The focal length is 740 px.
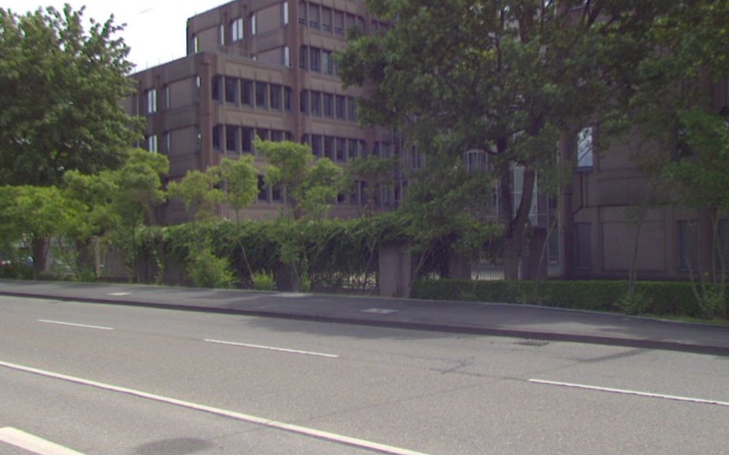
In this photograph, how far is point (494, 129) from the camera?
17.5 meters

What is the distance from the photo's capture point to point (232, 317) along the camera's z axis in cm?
1677

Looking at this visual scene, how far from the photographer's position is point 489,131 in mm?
17382

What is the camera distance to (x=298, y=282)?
2128 centimetres

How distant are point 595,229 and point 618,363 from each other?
1874 cm

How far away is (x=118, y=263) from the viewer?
1341 inches

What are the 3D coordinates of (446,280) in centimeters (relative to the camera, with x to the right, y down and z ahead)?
(251, 158, 2253)

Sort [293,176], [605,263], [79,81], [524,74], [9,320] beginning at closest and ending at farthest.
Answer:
[524,74] → [9,320] → [293,176] → [605,263] → [79,81]

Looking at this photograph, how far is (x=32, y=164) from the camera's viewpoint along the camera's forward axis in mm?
36614

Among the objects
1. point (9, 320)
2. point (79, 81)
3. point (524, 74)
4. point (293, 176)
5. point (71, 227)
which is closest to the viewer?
point (524, 74)

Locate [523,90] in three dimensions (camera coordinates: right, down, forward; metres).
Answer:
(3.22, -2.69, 14.89)

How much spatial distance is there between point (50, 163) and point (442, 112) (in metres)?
29.7

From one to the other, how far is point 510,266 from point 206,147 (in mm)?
25372

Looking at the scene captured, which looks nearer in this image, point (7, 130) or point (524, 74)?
point (524, 74)

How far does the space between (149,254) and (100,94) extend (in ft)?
45.3

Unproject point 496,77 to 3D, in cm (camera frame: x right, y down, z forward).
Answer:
(297, -331, 1664)

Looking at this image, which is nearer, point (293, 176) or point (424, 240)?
point (424, 240)

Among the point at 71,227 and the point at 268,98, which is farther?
the point at 268,98

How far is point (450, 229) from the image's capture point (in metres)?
19.8

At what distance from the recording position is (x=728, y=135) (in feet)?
45.6

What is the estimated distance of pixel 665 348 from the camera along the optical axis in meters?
10.4

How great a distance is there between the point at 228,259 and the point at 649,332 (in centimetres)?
1690

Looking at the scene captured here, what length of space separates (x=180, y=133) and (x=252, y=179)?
999 inches
